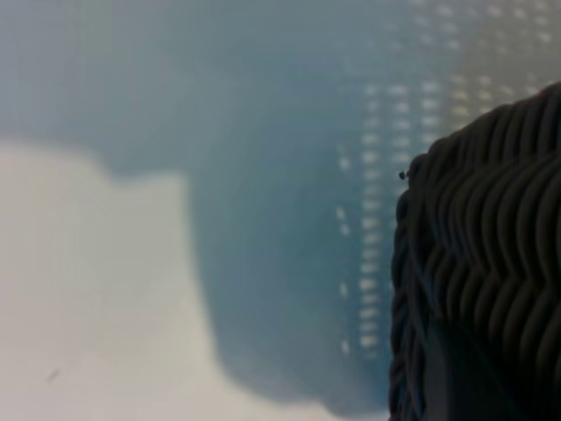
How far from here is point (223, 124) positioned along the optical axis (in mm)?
154

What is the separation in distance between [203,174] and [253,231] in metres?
0.027

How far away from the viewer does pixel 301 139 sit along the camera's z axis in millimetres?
161

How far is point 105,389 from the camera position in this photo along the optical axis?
0.532ft

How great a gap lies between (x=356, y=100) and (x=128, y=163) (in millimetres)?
82

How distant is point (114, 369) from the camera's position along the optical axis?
0.162m

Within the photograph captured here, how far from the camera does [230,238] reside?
0.162 meters

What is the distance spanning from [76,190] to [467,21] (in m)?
0.150

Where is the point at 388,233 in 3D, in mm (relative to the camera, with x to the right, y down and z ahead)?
(40, 13, 175)

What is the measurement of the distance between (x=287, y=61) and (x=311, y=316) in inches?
3.73

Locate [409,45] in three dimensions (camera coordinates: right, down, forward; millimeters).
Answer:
(45, -55, 164)

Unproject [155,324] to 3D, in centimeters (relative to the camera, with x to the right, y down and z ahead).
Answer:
(-4.7, 4.5, 16.3)

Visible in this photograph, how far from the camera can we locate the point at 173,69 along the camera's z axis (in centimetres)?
14.7

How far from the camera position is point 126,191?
15.0 cm

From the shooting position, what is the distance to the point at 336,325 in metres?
0.179

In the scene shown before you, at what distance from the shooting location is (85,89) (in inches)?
5.57
